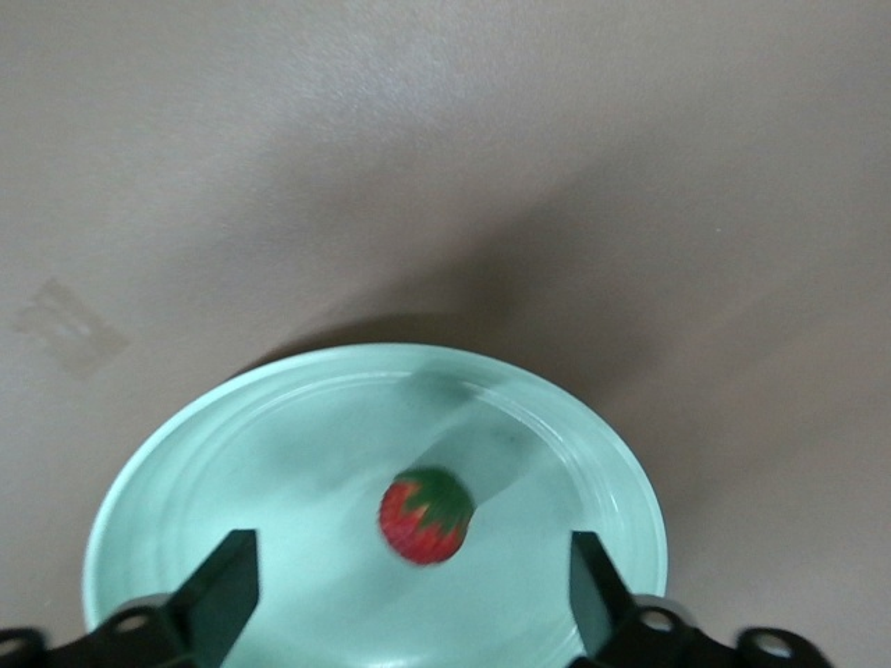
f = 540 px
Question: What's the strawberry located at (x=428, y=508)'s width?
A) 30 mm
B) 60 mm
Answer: A)

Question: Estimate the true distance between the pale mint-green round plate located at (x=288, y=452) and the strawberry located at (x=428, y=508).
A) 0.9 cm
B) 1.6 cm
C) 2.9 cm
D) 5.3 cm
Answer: D)

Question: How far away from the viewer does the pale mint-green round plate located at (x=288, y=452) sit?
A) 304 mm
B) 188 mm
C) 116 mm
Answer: B)

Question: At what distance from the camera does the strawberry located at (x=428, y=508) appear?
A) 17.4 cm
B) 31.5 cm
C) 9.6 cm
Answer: A)

